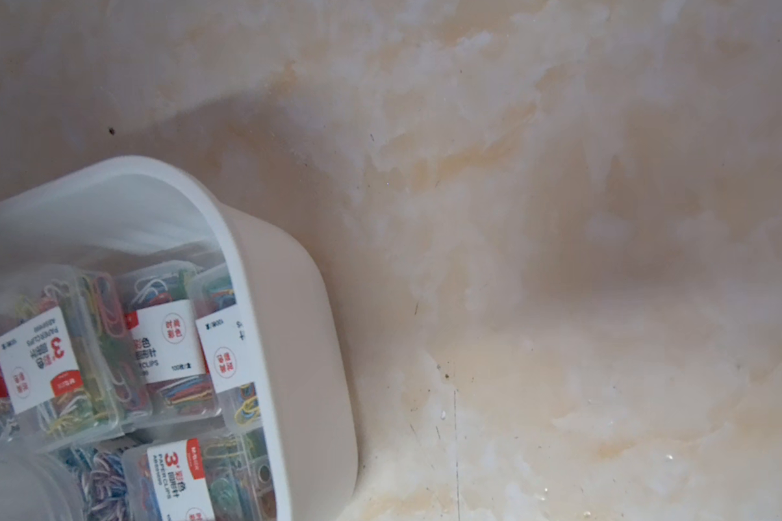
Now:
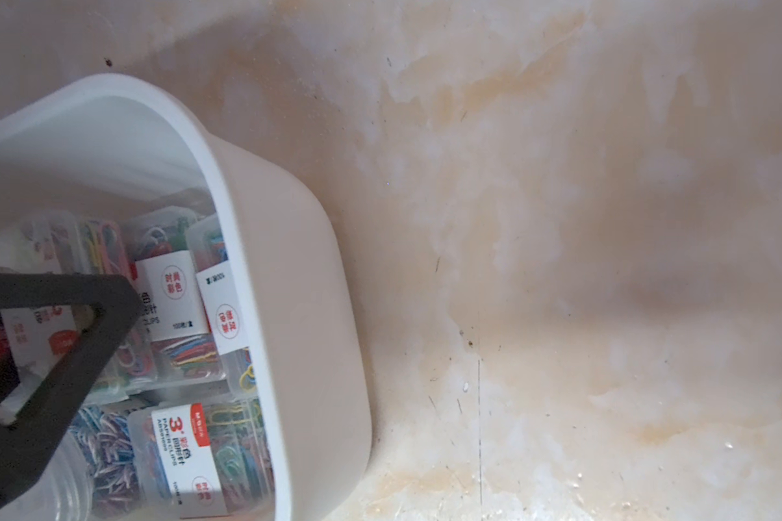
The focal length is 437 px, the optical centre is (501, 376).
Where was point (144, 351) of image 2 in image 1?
[140, 392]
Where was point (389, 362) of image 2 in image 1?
[373, 395]
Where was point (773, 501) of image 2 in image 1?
[709, 504]
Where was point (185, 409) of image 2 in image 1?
[181, 444]
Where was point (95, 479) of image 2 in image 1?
[89, 515]
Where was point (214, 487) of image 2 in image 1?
[208, 517]
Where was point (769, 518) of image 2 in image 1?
[706, 519]
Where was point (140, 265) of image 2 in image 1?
[141, 313]
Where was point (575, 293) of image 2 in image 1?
[536, 331]
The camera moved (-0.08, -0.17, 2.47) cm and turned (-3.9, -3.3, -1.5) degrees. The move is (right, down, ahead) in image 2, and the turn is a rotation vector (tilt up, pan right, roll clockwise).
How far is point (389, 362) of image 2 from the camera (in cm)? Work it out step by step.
In image 1: (373, 395)
Lens distortion: small
Corrected for the turn = (373, 395) rotated by (3.9, 3.3, 1.5) degrees = (400, 362)
Parallax in x = 400 - 389 = 11 px
Pixels from centre = 400 - 501 = -101 px
Depth = (focal length * move right - pixels from centre * move ahead) / parallax = (437 * (-0.08) - (-101) * 2.47) / 11 = (-34.96 - (-249.47)) / 11 = 214.51 / 11 = 19.5 cm
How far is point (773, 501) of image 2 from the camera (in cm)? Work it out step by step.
In image 1: (709, 504)
Lens distortion: small, but non-square pixels can throw off triangulation
Depth by eye ≈ 15.5 cm
